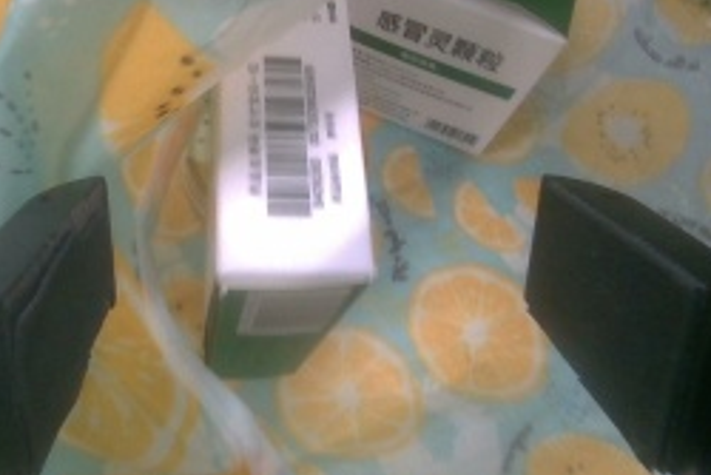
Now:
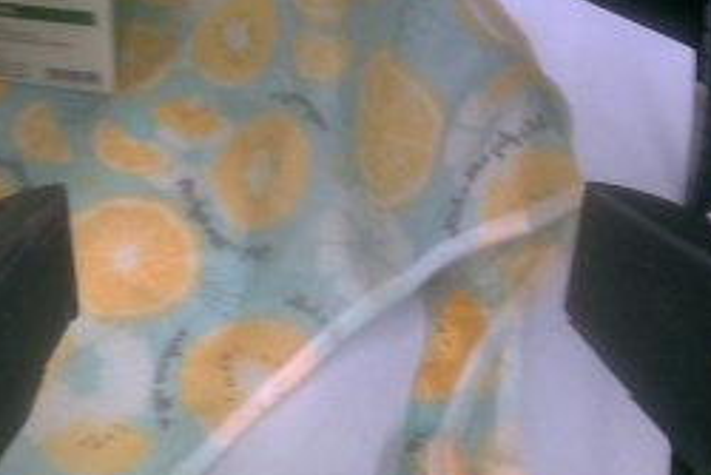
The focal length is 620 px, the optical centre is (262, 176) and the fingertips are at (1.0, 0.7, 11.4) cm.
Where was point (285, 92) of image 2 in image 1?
[680, 214]
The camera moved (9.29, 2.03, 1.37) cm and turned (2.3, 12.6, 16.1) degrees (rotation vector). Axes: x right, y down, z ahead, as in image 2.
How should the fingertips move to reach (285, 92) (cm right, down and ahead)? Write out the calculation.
Match in image 1: (680, 214)
Lens distortion: small
Corrected for the turn = (680, 214) rotated by (-2.3, -12.6, -16.1) degrees = (504, 146)
Disparity in x = 504 - 285 = 219 px
Pixels from centre = 504 - 262 = 242 px
Depth = (focal length · move right - pixels from centre · move ahead) / disparity = (620 · 9.29 - 242 · 1.37) / 219 = (5759.8 - 331.54) / 219 = 5428.26 / 219 = 24.8 cm
Right of the camera = (x - centre x) · depth / focal length = (285 - 262) · 24.8 / 620 = 0.9 cm
Down from the camera = (y - centre y) · depth / focal length = (92 - 176) · 24.8 / 620 = -3.4 cm
From the fingertips = (right, down, depth) - fingertips = (0.9, -3.4, 24.8) - (1.0, 0.7, 11.4) = (-0.1, -4.1, 13.4) cm
Between the fingers? no
